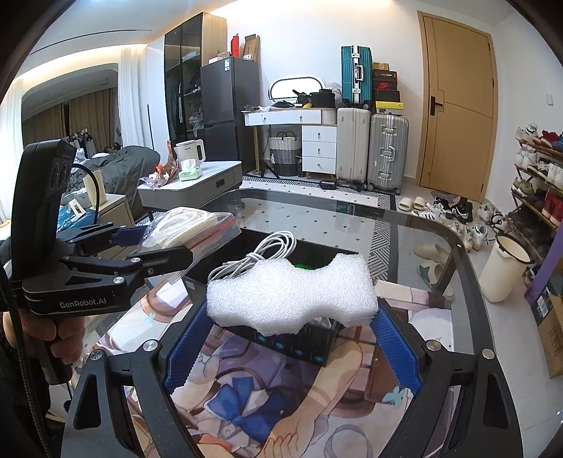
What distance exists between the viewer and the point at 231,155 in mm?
2248

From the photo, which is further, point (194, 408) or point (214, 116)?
point (214, 116)

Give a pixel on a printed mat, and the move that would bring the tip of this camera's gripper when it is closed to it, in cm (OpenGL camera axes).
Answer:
[246, 395], offset (-4.7, -11.6, -4.7)

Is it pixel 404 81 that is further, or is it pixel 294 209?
pixel 404 81

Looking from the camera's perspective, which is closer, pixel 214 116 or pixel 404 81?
pixel 404 81

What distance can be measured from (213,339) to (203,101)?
2708 mm

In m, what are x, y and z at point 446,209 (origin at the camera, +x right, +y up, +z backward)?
(1.267, 0.285, -1.435)

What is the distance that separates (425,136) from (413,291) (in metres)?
2.281

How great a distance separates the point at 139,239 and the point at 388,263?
0.381 meters

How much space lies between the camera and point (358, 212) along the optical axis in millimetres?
540

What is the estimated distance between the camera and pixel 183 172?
3.666 ft

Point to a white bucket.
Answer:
(503,268)

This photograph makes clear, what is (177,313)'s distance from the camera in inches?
10.32

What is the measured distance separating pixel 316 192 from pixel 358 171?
0.470 m

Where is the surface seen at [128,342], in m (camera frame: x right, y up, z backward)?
(-0.222, -0.134, -0.208)

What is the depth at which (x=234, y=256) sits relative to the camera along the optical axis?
31.2cm

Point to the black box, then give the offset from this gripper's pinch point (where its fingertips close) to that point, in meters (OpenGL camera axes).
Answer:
(317, 345), offset (0.022, -0.057, -0.053)

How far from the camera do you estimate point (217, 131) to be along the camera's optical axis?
215.9cm

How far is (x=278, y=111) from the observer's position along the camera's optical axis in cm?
183.0

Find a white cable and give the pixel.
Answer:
(271, 250)

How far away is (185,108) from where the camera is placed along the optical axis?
2.221m
